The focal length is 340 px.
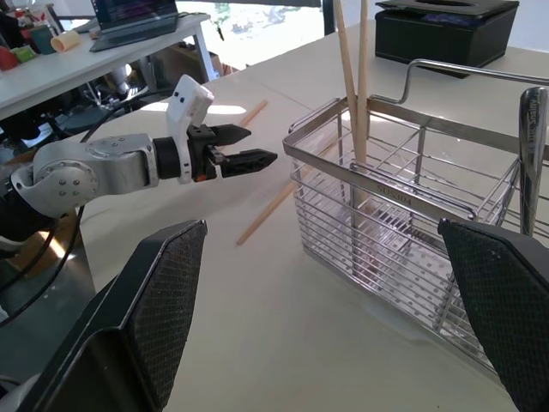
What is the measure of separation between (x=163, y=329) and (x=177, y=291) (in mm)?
11

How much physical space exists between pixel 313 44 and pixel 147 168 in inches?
24.01

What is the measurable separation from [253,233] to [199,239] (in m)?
0.287

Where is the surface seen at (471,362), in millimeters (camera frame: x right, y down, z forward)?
(148, 115, 247)

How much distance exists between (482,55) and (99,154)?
0.631 meters

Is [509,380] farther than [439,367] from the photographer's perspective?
No

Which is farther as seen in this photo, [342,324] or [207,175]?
[207,175]

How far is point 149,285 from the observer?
0.213 feet

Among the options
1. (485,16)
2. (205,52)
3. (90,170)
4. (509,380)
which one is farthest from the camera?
(205,52)

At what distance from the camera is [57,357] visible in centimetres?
5.3

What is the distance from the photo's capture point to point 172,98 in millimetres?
360

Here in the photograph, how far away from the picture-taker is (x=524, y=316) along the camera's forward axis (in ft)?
0.218

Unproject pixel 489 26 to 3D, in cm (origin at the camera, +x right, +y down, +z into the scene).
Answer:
(36.5, -30.0, 55.8)

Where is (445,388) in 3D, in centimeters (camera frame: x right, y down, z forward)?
(12.7, 13.2, 24.3)

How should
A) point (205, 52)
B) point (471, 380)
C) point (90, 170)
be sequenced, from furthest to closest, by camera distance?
point (205, 52) → point (90, 170) → point (471, 380)

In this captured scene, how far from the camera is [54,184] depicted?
0.316 metres

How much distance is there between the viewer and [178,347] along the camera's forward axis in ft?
0.250

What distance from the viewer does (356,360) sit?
26.6cm

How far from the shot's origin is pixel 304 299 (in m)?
0.313

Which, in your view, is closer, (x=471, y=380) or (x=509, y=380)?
(x=509, y=380)

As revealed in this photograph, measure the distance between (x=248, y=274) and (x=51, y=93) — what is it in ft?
3.450

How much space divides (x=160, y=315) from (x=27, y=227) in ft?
1.149

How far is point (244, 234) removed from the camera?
1.257 ft
